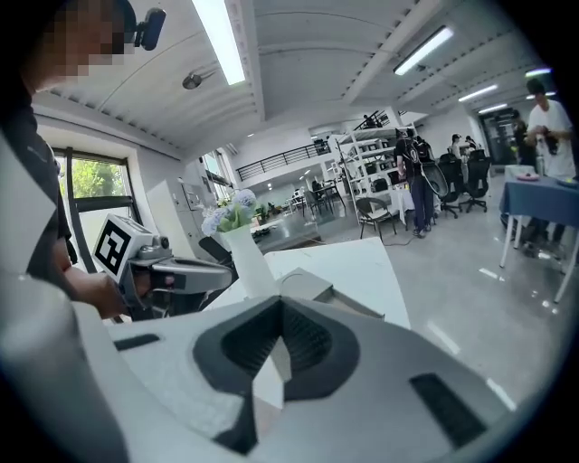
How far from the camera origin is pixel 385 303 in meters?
0.274

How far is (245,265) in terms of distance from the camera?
346 millimetres

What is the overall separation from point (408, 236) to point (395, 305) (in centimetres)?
215.9

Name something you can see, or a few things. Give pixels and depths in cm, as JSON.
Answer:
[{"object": "container", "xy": [311, 286], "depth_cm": 38.7}]

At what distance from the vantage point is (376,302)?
0.292m

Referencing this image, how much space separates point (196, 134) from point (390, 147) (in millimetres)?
3781

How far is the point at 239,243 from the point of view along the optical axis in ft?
1.105

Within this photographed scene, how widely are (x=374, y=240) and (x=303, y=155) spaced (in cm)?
450.2

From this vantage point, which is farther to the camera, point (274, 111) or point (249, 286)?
point (274, 111)

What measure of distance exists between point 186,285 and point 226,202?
0.216m

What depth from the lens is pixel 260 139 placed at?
4.028 metres

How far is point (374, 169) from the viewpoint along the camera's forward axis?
2.385 m

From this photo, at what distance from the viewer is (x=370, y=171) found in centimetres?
239.3

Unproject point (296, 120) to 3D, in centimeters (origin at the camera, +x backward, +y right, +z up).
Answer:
(-233.3, 24.4, 223.2)

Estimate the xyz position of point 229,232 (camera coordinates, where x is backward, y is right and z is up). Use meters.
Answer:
(-0.323, -0.135, -0.006)

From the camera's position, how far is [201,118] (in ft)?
5.515

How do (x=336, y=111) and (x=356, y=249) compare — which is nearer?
(x=356, y=249)

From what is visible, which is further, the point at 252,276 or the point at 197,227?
the point at 197,227
